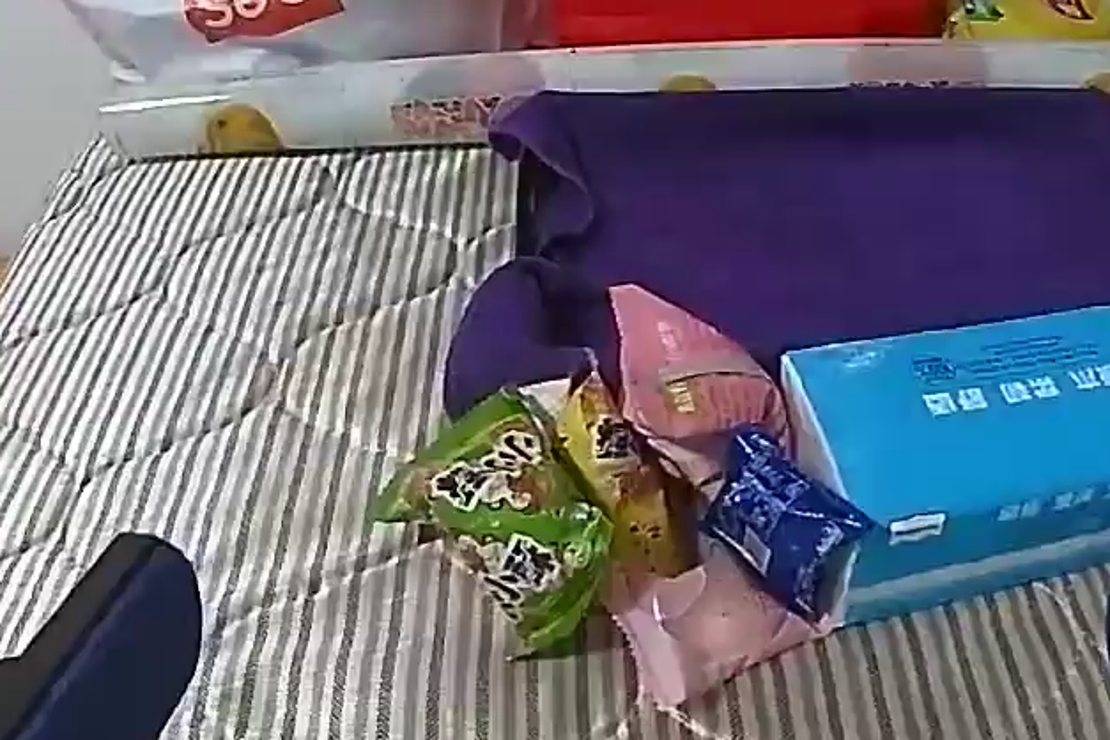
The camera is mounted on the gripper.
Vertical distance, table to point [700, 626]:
0.9 inches
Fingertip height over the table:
8.1 inches
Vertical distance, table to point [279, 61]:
2.1 inches
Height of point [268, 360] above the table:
0.0 inches
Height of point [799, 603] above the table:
0.8 inches
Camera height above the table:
12.3 inches
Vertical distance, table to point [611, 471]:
1.6 inches
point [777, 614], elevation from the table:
0.6 inches
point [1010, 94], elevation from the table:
1.5 inches
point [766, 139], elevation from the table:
0.7 inches
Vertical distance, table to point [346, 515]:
0.0 inches
